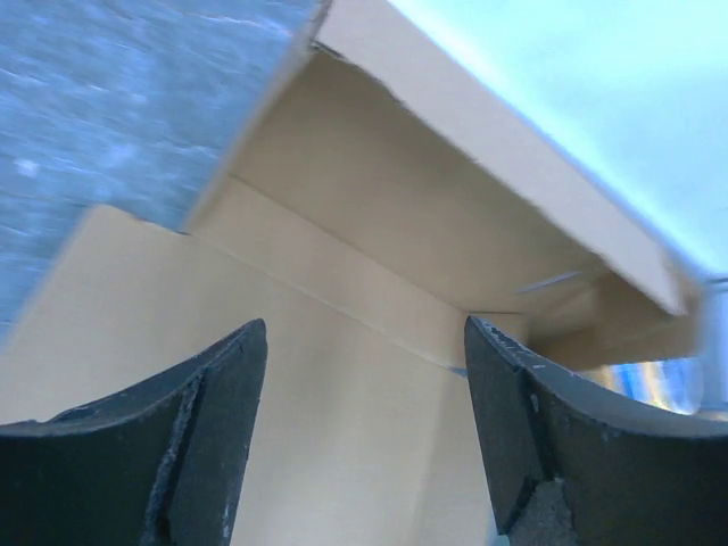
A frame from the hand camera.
- Find the distance between the raised back wall at <375, 193> and the camera. Give it in mm. Reply in plain English.
- Somewhere near 304 millimeters.
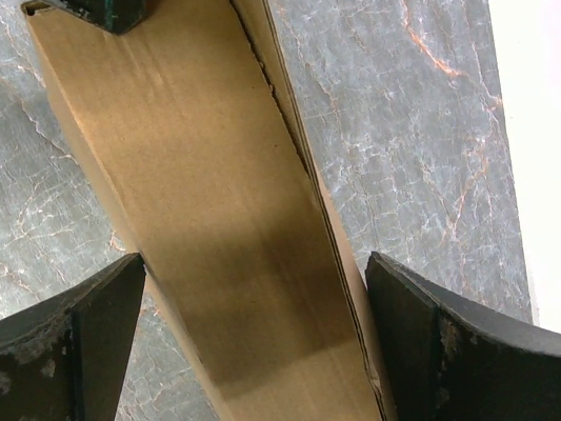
- Find the distance between pixel <84, 242> and the camera. Give it in mm. Reply in plain English.
- Somewhere near 277 millimeters.
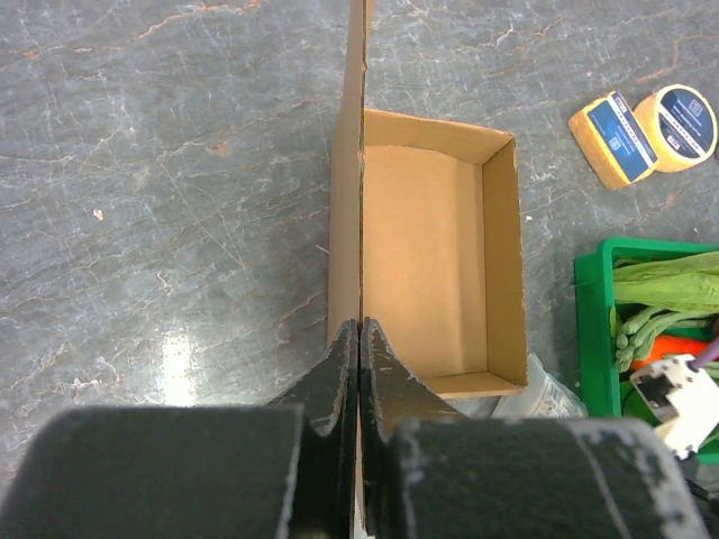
- Find the distance between the tray at <433, 258> and the camera. Give it in mm. Reply in plain English.
- Somewhere near 478 millimeters.
